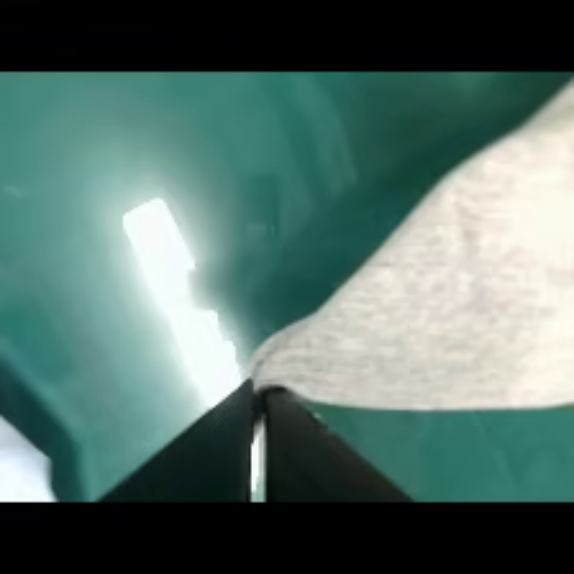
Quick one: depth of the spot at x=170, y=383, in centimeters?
33.1 cm
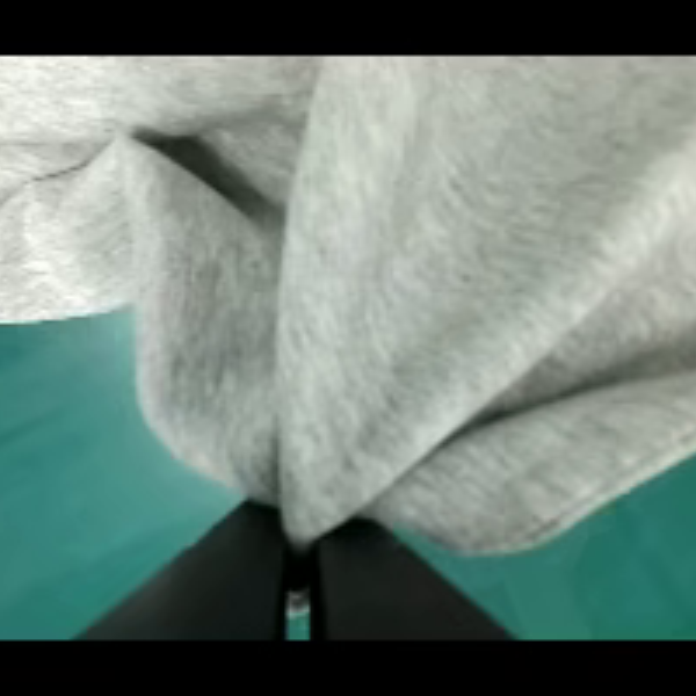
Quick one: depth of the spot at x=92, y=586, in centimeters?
28.6 cm
